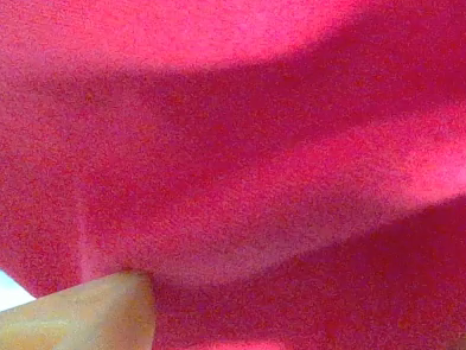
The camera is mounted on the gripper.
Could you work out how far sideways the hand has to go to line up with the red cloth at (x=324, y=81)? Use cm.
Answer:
Maybe 0.7cm to the right.
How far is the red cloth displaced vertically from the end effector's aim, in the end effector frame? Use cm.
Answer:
Target offset 4.0cm up.
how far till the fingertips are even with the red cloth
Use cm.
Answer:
About 1.3cm, forward only.
